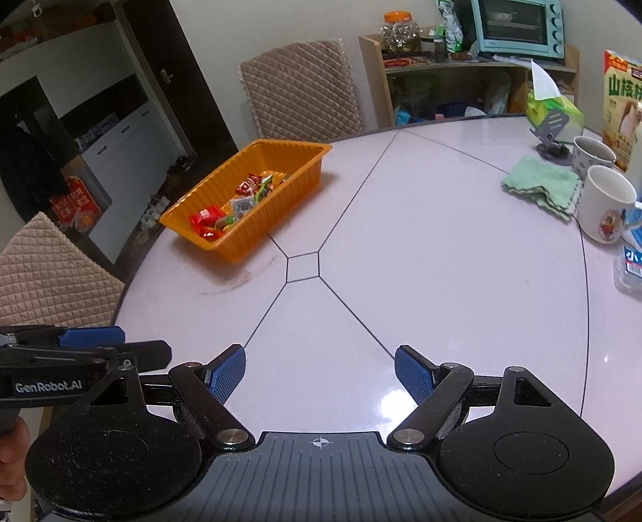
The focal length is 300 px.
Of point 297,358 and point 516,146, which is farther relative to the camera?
point 516,146

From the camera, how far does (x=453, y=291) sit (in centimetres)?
31.8

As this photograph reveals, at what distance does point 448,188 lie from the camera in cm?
42.9

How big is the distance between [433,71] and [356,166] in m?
1.06

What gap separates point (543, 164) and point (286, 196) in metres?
0.44

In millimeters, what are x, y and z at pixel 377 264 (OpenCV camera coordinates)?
(70, -16, 373)

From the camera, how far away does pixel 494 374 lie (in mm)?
246

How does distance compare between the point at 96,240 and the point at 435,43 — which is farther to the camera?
the point at 96,240

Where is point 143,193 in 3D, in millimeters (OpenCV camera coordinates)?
(-1576, -740, 2240)

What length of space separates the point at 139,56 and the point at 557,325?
3502 mm

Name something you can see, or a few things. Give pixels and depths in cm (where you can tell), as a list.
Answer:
- green cloth (539, 185): 33.5 cm
- orange ribbed tray (280, 150): 54.9 cm
- pale round table (441, 261): 34.8 cm
- grey-white sachet (242, 206)

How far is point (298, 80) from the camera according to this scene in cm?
99.3

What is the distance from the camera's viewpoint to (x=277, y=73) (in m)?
0.97

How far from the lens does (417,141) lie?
21.49 inches

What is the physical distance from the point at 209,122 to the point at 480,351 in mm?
3245

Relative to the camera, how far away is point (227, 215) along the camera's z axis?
511 millimetres

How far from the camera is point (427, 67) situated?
0.79 metres

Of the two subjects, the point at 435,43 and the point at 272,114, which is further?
the point at 272,114
